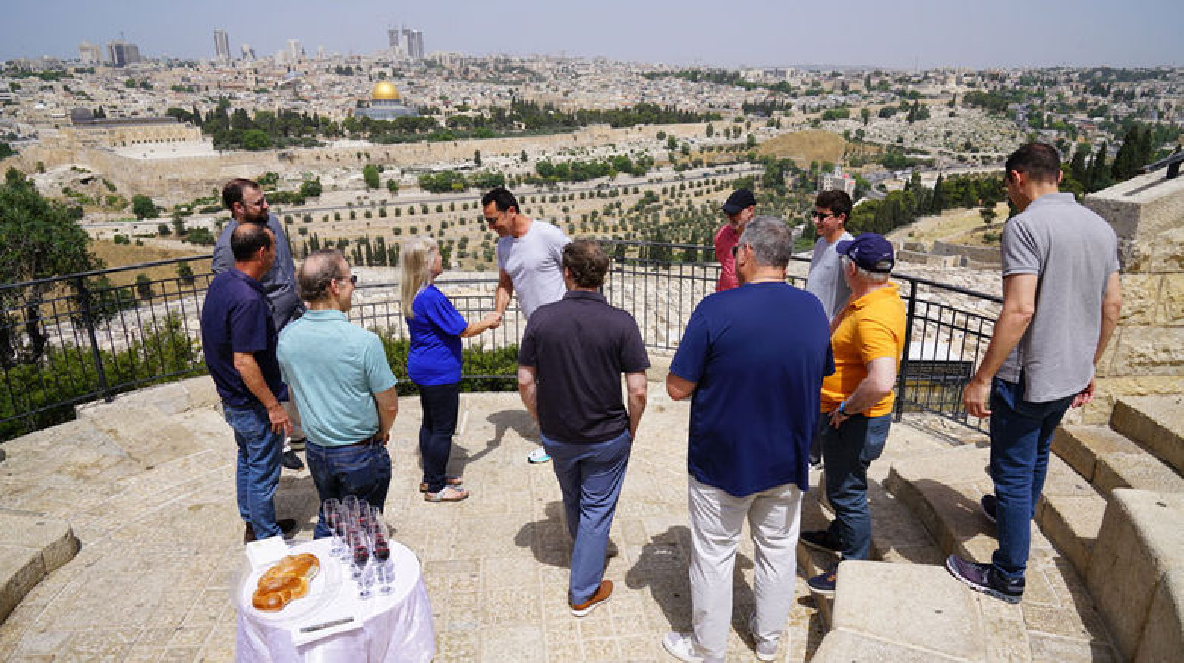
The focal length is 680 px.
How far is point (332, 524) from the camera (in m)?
2.48
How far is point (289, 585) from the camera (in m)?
2.21
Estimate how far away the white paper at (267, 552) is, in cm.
238.1
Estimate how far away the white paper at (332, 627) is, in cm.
206.9
